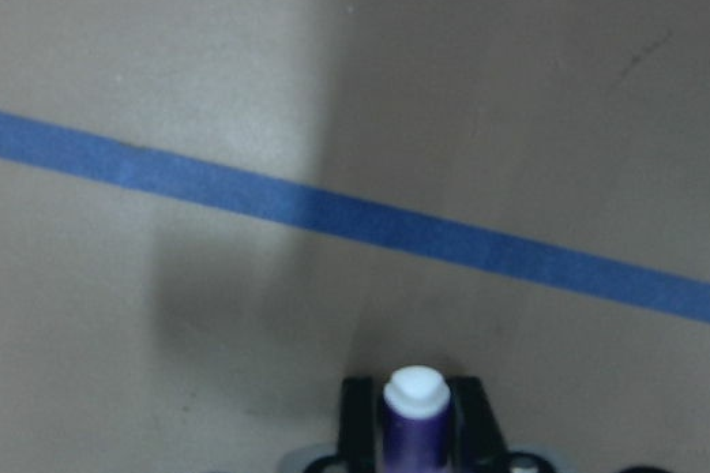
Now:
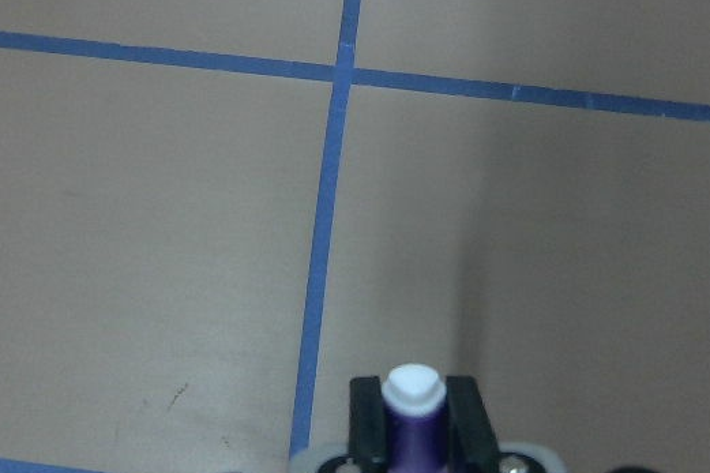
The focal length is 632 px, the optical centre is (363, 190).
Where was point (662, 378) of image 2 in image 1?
out of view
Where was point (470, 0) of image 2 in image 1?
out of view
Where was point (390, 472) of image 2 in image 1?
on the gripper
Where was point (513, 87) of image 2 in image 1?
out of view
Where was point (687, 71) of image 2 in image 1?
out of view
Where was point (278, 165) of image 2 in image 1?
out of view
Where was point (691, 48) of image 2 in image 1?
out of view
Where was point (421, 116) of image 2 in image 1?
out of view
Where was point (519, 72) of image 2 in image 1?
out of view
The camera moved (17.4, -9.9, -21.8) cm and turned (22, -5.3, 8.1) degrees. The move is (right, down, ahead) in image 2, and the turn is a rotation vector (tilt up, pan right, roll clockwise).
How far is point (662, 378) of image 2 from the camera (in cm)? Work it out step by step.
In image 1: out of view, so can't triangulate
Depth by eye ≈ 34.8 cm
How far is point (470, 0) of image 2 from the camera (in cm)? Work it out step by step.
In image 1: out of view, so can't triangulate
Depth by eye ≈ 37.4 cm
